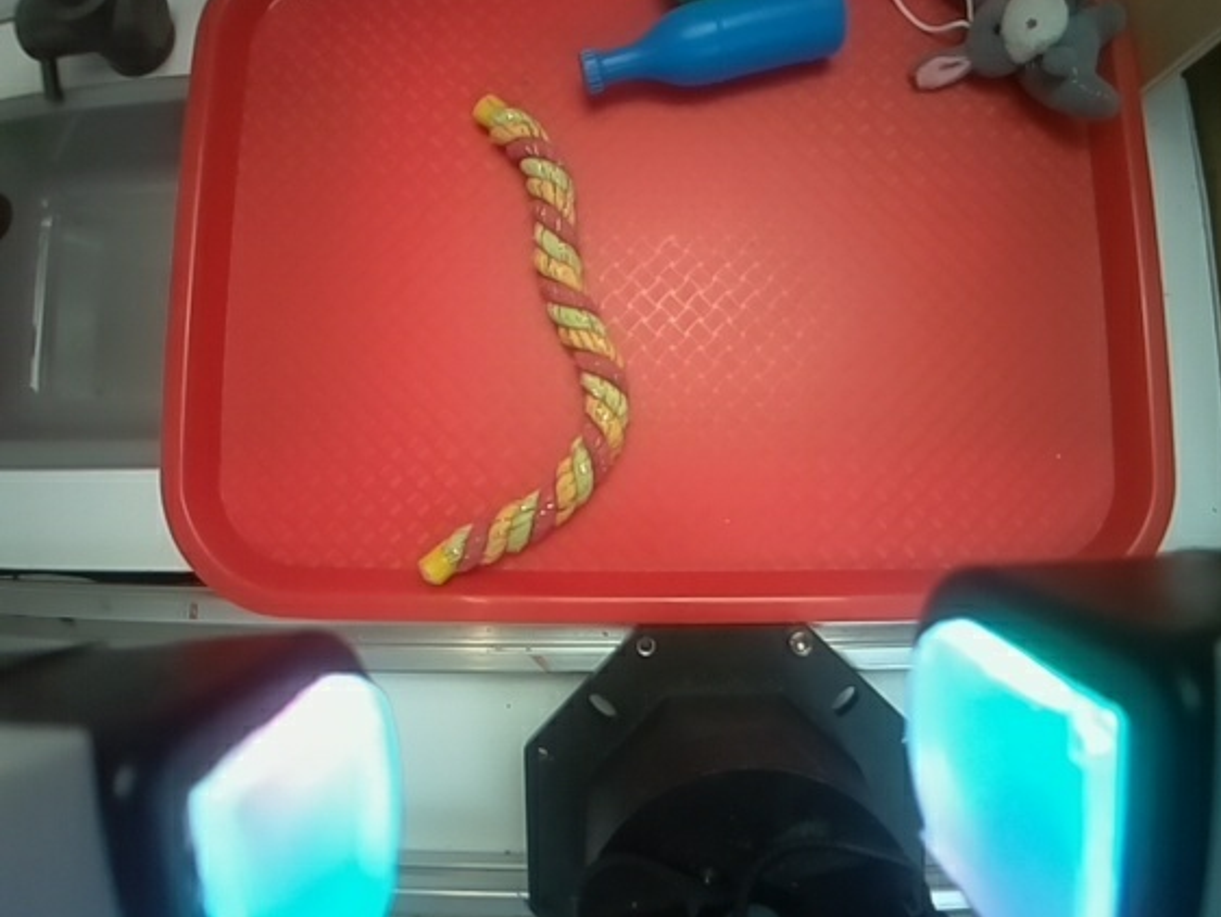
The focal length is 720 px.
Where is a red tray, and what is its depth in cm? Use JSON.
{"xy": [216, 218], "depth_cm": 29.0}
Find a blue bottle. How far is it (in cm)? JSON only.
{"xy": [728, 31], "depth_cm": 28.2}
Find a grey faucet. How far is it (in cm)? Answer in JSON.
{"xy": [77, 1], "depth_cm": 26.7}
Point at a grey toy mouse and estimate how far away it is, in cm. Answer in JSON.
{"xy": [1030, 40], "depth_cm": 27.7}
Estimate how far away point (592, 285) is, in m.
0.30
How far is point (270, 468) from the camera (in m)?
0.29
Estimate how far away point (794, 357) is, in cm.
29.8
